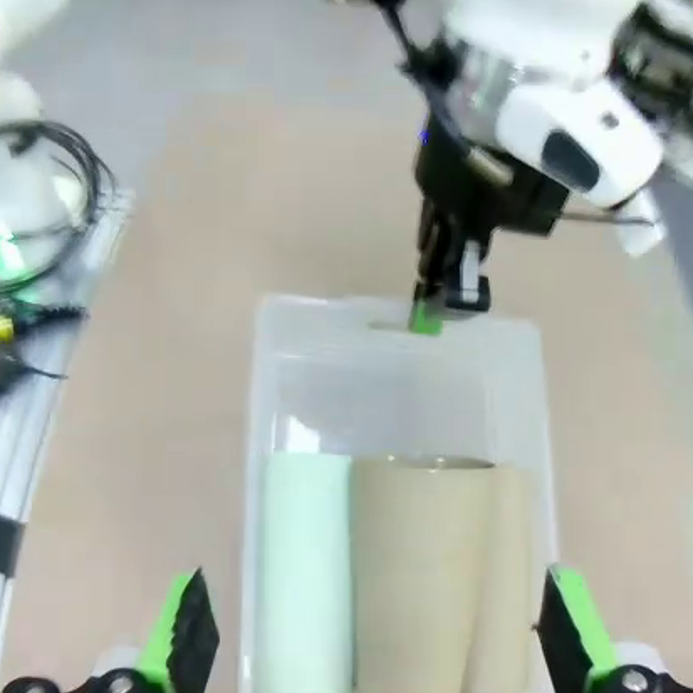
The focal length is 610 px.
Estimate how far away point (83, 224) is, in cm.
70.4
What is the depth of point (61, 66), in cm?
212.5
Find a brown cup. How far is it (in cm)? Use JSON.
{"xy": [420, 512], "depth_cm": 31.8}
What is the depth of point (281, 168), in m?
0.68
